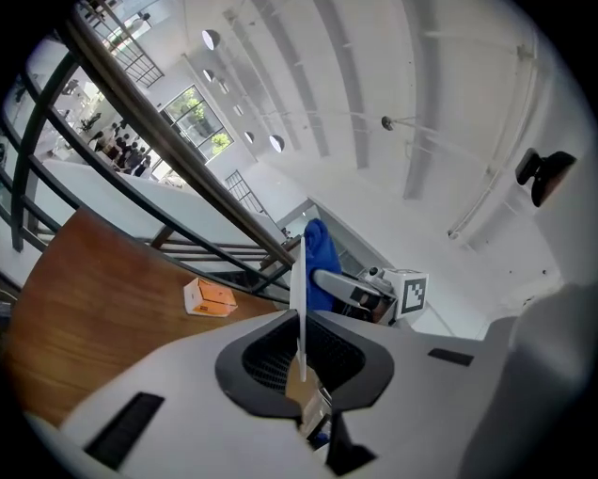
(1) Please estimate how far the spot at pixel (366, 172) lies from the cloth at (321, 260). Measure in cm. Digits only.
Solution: 409.8
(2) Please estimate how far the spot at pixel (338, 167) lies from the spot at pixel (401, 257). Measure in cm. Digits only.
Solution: 312.7
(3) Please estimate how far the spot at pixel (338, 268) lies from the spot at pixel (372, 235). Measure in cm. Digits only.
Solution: 276.7
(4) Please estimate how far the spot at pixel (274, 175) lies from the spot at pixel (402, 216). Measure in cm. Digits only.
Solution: 454.4
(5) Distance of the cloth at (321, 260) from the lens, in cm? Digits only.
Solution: 19.8
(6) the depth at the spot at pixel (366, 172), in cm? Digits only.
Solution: 341.7
